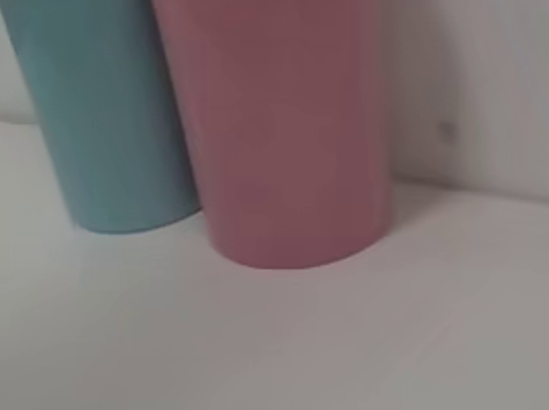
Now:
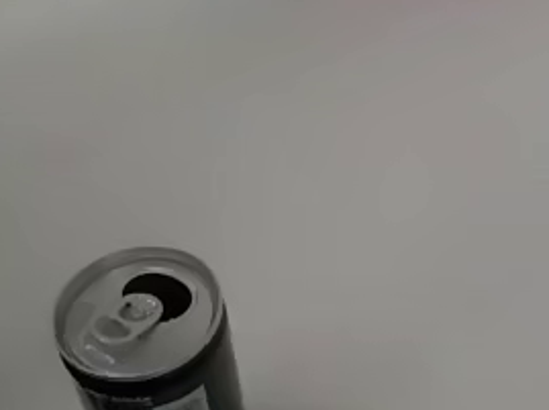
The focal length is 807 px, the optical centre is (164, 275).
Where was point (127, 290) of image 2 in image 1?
out of view
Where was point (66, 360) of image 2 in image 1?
out of view
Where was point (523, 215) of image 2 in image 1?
out of view
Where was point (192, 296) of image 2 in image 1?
out of view
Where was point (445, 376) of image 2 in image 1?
out of view
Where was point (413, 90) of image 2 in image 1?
out of view
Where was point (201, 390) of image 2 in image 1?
out of view
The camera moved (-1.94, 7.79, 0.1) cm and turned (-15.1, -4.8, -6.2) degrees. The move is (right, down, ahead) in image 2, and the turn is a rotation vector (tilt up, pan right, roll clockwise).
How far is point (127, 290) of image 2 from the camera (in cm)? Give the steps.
Same point in image 1: out of view, so can't triangulate
Depth by eye ≈ 24.9 cm
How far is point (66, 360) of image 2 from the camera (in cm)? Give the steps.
Same point in image 1: out of view, so can't triangulate
Depth by eye ≈ 23.6 cm
